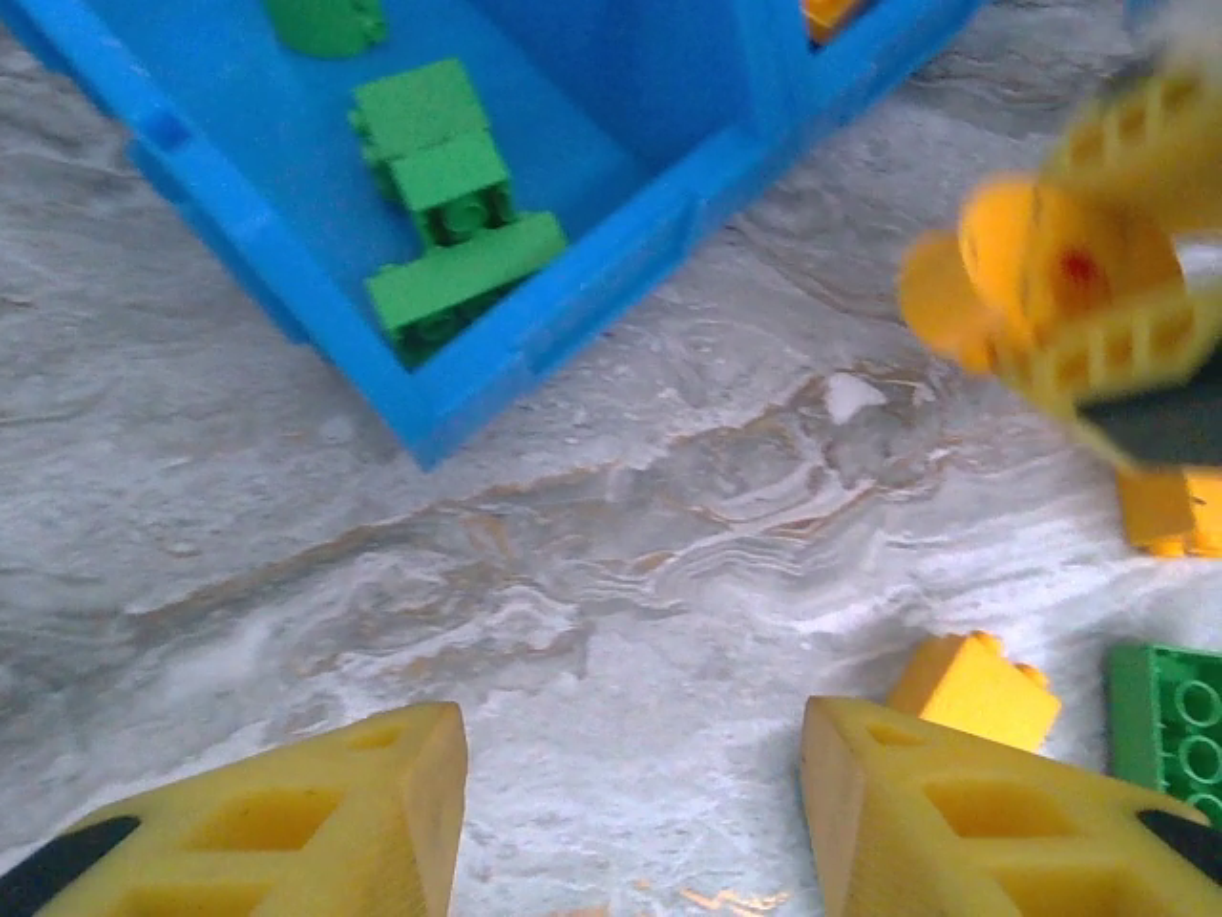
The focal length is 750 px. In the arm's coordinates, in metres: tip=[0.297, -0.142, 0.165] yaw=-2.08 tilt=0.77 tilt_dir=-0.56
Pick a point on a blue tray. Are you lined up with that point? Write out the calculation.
Blue tray: pixel (646, 115)
Where the gripper would land if lowered vertically: (608, 721)
Gap right in the image ≈ 0.012 m
Gap up in the image ≈ 0.204 m
Image right, in the arm's axes = (cos(yaw), sin(yaw)) = (cos(-2.08), sin(-2.08)) = (-0.487, -0.873)
Image up, in the arm's axes = (-sin(yaw), cos(yaw)) = (0.873, -0.487)
Move = gap right * image right + gap up * image up = 0.012 * (-0.487, -0.873) + 0.204 * (0.873, -0.487) = (0.172, -0.110) m
New position = tip + move = (0.297, -0.142) + (0.172, -0.110) = (0.469, -0.252) m
Distance to move = sqrt(0.172^2 + (-0.110)^2) = 0.204 m
Lined up (within 0.02 m)? 0.204 >= 0.02, so no
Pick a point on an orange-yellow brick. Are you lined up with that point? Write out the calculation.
Orange-yellow brick: pixel (961, 686)
Where the gripper would land if lowered vertically: (608, 721)
Gap right in the image ≈ 0.100 m
Gap up in the image ≈ 0.010 m
Image right, in the arm's axes = (cos(yaw), sin(yaw)) = (cos(-2.08), sin(-2.08)) = (-0.487, -0.873)
Image up, in the arm's axes = (-sin(yaw), cos(yaw)) = (0.873, -0.487)
Move = gap right * image right + gap up * image up = 0.100 * (-0.487, -0.873) + 0.010 * (0.873, -0.487) = (-0.040, -0.092) m
New position = tip + move = (0.297, -0.142) + (-0.040, -0.092) = (0.257, -0.234) m
Distance to move = sqrt((-0.040)^2 + (-0.092)^2) = 0.100 m
Lined up (within 0.02 m)? 0.100 >= 0.02, so no
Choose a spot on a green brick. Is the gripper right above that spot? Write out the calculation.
Green brick: pixel (430, 297)
Where the gripper would land if lowered vertically: (608, 721)
Gap right in the image ≈ -0.056 m
Gap up in the image ≈ 0.125 m
Image right, in the arm's axes = (cos(yaw), sin(yaw)) = (cos(-2.08), sin(-2.08)) = (-0.487, -0.873)
Image up, in the arm's axes = (-sin(yaw), cos(yaw)) = (0.873, -0.487)
Move = gap right * image right + gap up * image up = -0.056 * (-0.487, -0.873) + 0.125 * (0.873, -0.487) = (0.136, -0.012) m
New position = tip + move = (0.297, -0.142) + (0.136, -0.012) = (0.433, -0.154) m
Distance to move = sqrt(0.136^2 + (-0.012)^2) = 0.137 m
Lined up (within 0.02 m)? 0.137 >= 0.02, so no
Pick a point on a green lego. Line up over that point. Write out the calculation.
Green lego: pixel (312, 37)
Where the gripper would land if lowered vertically: (608, 721)
Gap right in the image ≈ -0.115 m
Gap up in the image ≈ 0.246 m
Image right, in the arm's axes = (cos(yaw), sin(yaw)) = (cos(-2.08), sin(-2.08)) = (-0.487, -0.873)
Image up, in the arm's axes = (-sin(yaw), cos(yaw)) = (0.873, -0.487)
Move = gap right * image right + gap up * image up = -0.115 * (-0.487, -0.873) + 0.246 * (0.873, -0.487) = (0.271, -0.019) m
New position = tip + move = (0.297, -0.142) + (0.271, -0.019) = (0.568, -0.161) m
Distance to move = sqrt(0.271^2 + (-0.019)^2) = 0.272 m
Lined up before the move (within 0.02 m)? 0.272 >= 0.02, so no
